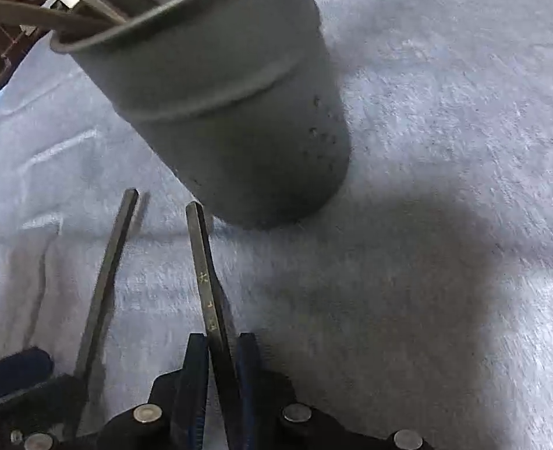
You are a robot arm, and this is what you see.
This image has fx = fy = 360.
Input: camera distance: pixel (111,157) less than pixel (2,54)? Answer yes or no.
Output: yes
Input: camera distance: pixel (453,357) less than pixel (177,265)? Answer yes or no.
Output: yes
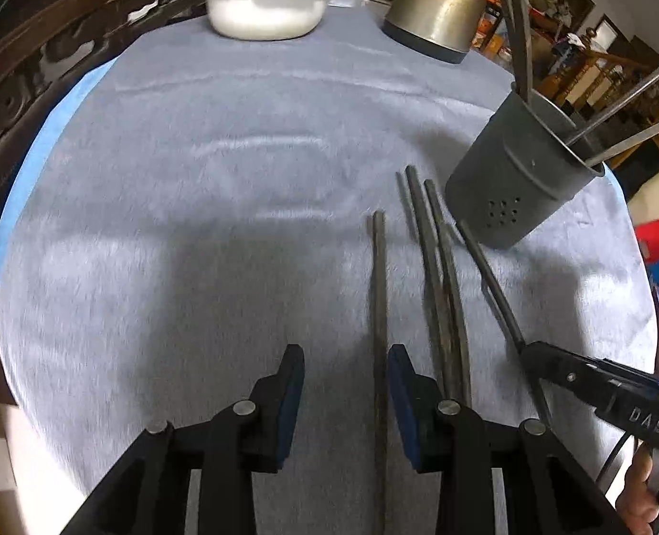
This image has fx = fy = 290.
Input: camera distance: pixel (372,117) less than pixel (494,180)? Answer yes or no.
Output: no
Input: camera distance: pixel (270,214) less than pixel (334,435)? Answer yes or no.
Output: no
